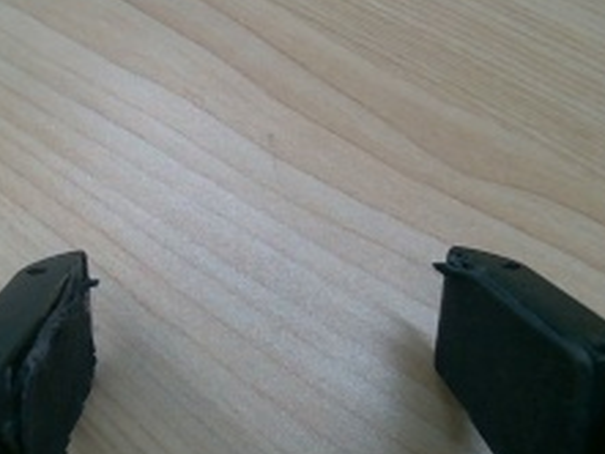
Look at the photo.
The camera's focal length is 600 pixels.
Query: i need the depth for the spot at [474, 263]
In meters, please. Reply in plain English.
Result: From the viewpoint of this photo, the spot at [474, 263] is 0.090 meters away.
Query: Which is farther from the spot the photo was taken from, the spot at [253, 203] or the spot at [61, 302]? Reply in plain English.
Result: In this photo, of the spot at [253, 203] and the spot at [61, 302], the more distant one is the spot at [253, 203].
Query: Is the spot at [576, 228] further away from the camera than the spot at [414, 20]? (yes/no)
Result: no
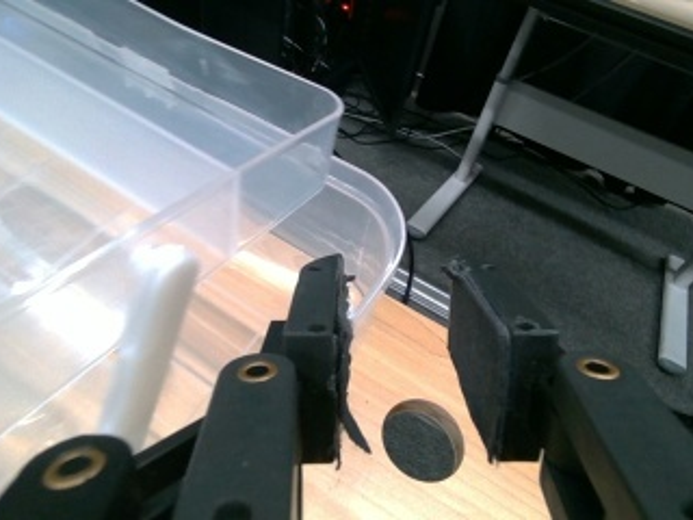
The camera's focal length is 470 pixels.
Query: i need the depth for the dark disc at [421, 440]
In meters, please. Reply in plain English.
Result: From the viewpoint of this photo, the dark disc at [421, 440] is 0.275 meters away.
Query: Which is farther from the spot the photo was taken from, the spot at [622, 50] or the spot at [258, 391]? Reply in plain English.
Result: In this photo, of the spot at [622, 50] and the spot at [258, 391], the more distant one is the spot at [622, 50].
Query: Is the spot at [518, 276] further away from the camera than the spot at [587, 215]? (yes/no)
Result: no
